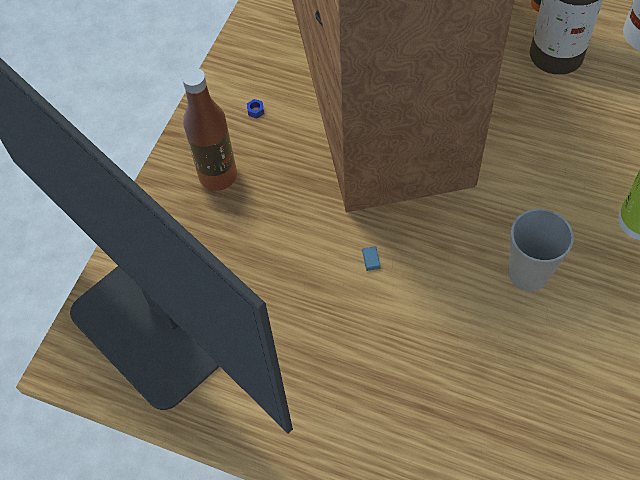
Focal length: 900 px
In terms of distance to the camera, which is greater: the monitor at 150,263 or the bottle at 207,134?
bottle

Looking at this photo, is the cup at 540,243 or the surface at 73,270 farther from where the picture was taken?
surface at 73,270

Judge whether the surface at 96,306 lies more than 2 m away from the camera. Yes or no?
no

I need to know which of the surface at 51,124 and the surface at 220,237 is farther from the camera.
surface at 220,237

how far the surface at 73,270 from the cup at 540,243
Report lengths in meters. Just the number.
1.45

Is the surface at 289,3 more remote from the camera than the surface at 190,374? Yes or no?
yes

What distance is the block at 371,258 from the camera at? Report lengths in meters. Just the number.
1.28

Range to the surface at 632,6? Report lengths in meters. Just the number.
1.43

